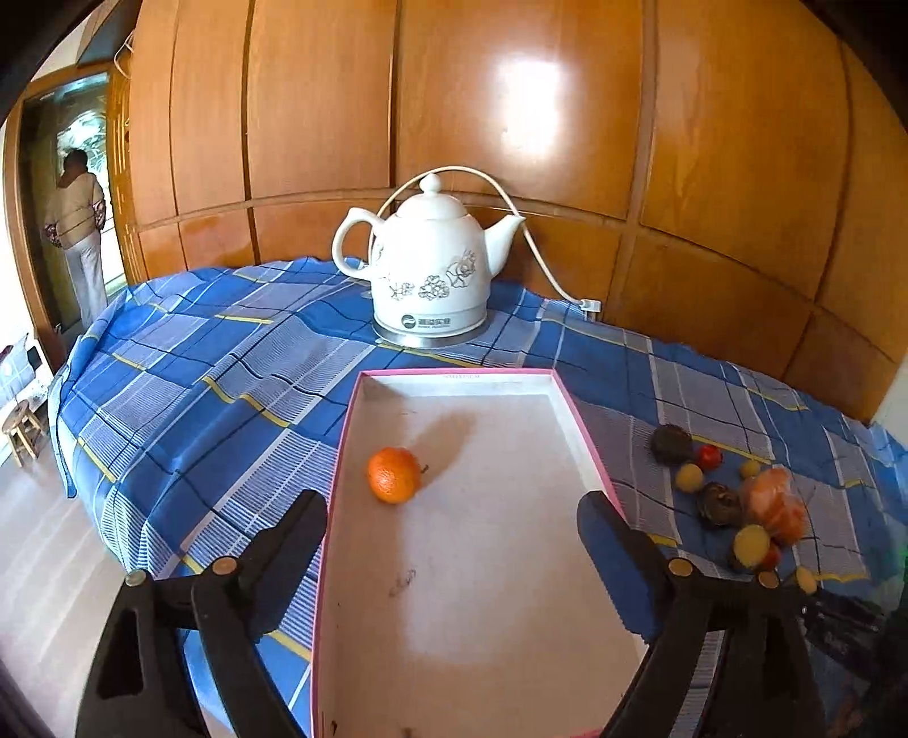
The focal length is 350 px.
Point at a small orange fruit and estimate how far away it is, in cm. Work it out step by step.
Location: (395, 477)
Opposite edges: (367, 475), (420, 475)
Size in the image = 420 - 367 = 53 px
Actual size ≈ 3.7 cm
Distance = focal length · actual size / size in the image = 350 · 3.7 / 53 = 24.4 cm
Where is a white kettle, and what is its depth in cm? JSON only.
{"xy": [430, 272], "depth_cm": 35.9}
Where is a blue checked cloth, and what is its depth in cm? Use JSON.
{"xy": [200, 403], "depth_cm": 29.7}
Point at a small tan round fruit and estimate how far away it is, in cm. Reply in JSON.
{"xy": [688, 480], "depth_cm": 25.0}
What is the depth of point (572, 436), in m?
0.283
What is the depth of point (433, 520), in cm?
23.1
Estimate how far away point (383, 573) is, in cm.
19.8
